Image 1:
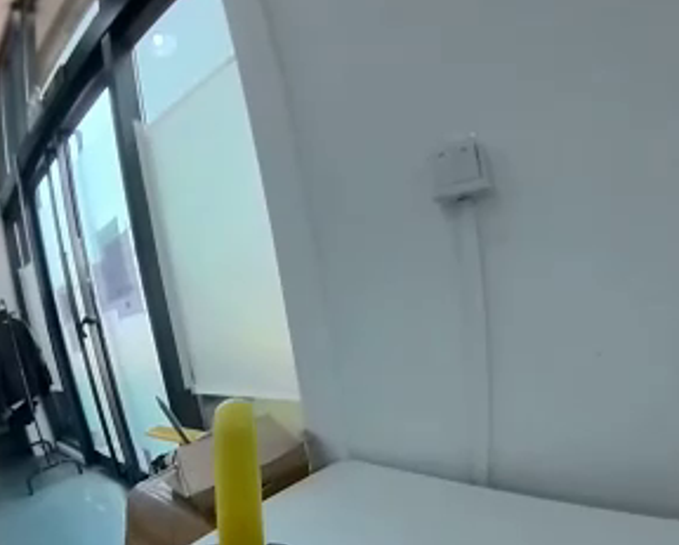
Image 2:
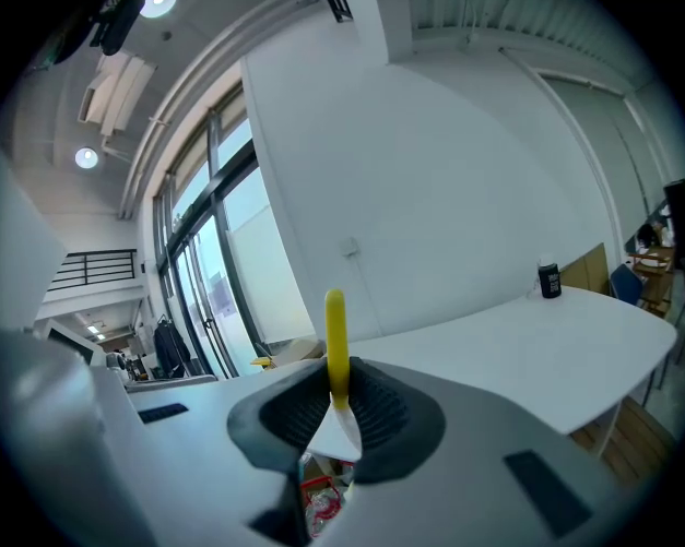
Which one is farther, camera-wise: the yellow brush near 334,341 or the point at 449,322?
point at 449,322

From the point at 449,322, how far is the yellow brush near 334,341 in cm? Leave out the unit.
71.7

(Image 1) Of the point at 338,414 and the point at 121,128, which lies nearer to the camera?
point at 338,414

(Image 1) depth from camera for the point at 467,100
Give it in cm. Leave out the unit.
54.6

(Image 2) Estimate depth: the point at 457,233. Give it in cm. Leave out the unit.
64.4

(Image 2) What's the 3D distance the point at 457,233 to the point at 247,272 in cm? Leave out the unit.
169.1

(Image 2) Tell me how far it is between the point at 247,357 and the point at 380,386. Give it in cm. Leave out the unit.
211.0

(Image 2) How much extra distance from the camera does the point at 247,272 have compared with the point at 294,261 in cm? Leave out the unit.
56.8

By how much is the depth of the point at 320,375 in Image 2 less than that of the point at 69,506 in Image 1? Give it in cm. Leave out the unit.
145.4

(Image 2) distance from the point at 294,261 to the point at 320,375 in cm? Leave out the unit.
88.6

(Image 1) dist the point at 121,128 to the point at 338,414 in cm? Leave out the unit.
154.3

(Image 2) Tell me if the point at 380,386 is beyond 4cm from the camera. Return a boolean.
true

